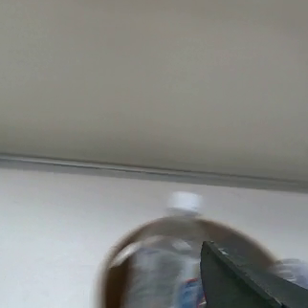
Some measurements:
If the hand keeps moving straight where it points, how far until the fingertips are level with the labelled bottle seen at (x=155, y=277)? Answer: 3.1 inches
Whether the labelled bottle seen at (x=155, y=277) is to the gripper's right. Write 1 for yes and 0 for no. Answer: 1
